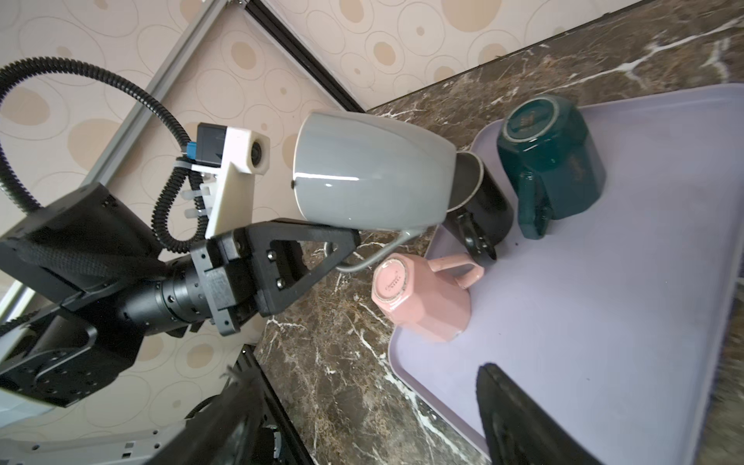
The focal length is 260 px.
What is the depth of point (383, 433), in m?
0.337
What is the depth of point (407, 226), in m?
0.192
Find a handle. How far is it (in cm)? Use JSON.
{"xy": [455, 260], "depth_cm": 28.7}
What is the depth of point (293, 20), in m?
0.651
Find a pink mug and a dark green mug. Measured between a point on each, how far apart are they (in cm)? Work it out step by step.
Pink mug: at (422, 297), depth ~ 26.4 cm
Dark green mug: at (551, 162), depth ~ 23.6 cm
Gap in the image plane ~ 16.5 cm
Depth gap = 26.4 - 23.6 = 2.8 cm
Distance = sqrt(gap in the image plane**2 + depth gap**2) = sqrt(16.5**2 + 2.8**2) = 16.7 cm
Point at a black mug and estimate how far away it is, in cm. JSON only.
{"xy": [479, 220], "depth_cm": 28.9}
